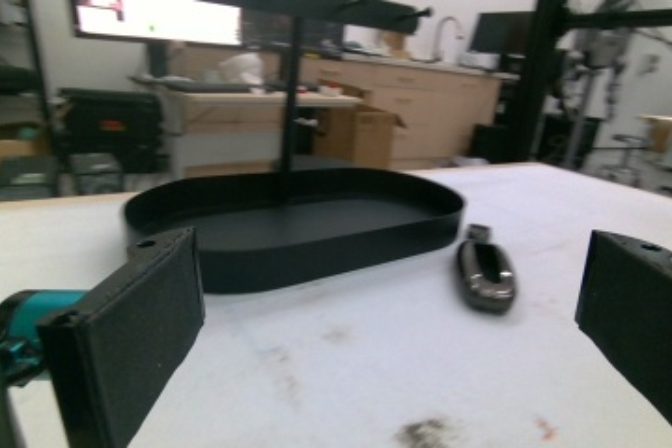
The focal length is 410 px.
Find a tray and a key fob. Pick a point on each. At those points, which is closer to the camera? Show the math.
Tray: at (294, 224), depth ≈ 36.4 cm
Key fob: at (484, 271), depth ≈ 27.9 cm
Compare the depths: 27.9 < 36.4
Closer: key fob
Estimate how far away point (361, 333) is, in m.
0.227
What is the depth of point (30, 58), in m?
2.436
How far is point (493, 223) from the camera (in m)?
0.420
